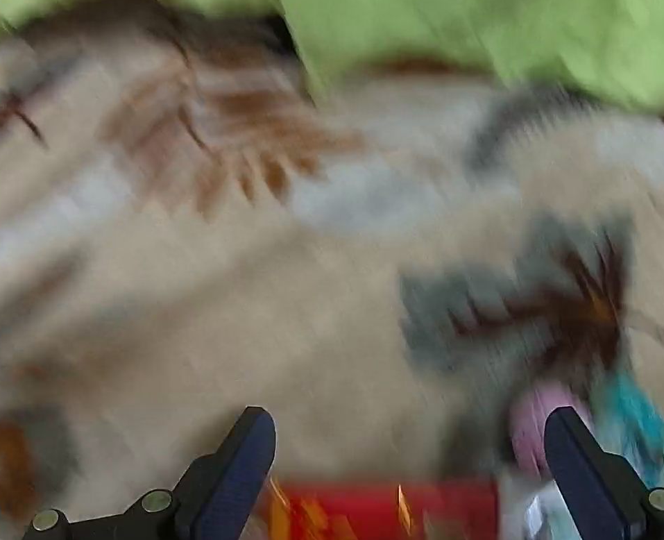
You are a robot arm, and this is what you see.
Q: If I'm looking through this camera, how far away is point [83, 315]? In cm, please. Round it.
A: The camera is 14 cm from point [83, 315].
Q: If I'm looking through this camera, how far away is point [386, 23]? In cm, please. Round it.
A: The camera is 21 cm from point [386, 23].
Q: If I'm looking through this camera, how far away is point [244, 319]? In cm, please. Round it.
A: The camera is 15 cm from point [244, 319].
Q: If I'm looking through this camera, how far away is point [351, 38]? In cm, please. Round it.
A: The camera is 20 cm from point [351, 38].
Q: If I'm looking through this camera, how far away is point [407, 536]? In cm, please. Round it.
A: The camera is 9 cm from point [407, 536].
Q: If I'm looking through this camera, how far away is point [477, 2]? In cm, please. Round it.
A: The camera is 22 cm from point [477, 2].
